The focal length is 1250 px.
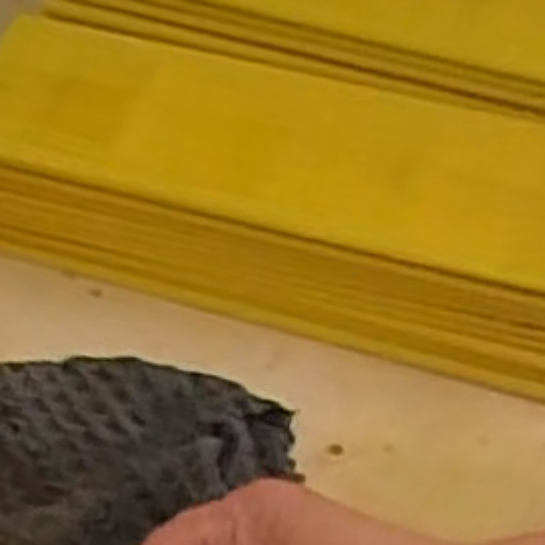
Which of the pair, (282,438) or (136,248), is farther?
(136,248)

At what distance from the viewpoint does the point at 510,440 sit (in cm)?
60.6

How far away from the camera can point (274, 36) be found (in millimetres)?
717

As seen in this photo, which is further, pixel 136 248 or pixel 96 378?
pixel 136 248

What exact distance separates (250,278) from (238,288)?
0.010 m

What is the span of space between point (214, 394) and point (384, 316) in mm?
99

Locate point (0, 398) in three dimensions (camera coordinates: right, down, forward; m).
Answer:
(-0.125, 0.058, 0.579)

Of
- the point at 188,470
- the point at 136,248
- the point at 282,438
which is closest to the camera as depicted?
the point at 188,470

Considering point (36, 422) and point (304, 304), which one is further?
point (304, 304)

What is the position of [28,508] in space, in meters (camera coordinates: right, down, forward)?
(-0.106, 0.102, 0.544)

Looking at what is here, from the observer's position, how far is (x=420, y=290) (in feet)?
2.018

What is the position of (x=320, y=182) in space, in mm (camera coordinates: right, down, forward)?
(24, -46, 637)

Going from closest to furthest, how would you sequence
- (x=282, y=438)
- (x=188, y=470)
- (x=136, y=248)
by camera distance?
1. (x=188, y=470)
2. (x=282, y=438)
3. (x=136, y=248)

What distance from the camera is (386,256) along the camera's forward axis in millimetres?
612

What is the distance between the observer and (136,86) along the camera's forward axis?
2.345ft

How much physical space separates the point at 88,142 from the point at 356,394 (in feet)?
0.654

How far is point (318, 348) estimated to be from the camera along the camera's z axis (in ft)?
2.115

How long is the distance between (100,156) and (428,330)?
0.194 m

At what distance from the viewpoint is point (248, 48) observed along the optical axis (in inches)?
28.22

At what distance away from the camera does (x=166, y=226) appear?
648mm

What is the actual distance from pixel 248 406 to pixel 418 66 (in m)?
0.220

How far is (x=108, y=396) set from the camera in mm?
586

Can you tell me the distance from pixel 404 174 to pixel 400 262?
55 millimetres
